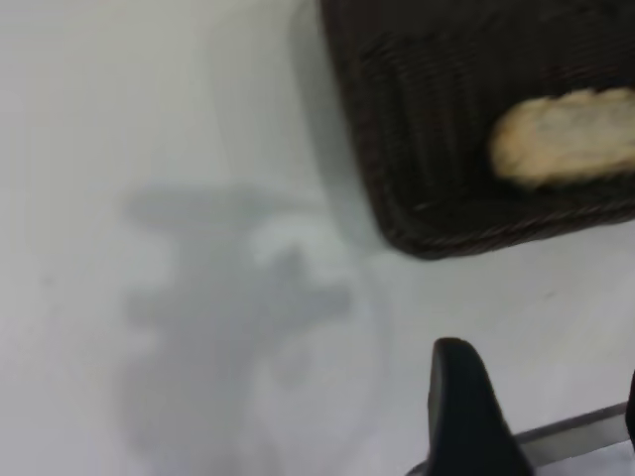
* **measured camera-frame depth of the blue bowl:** No blue bowl in this image
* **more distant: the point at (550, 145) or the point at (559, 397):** The point at (559, 397)
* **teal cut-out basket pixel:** No teal cut-out basket visible
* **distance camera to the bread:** 0.414 m
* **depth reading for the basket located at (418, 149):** 0.451 m
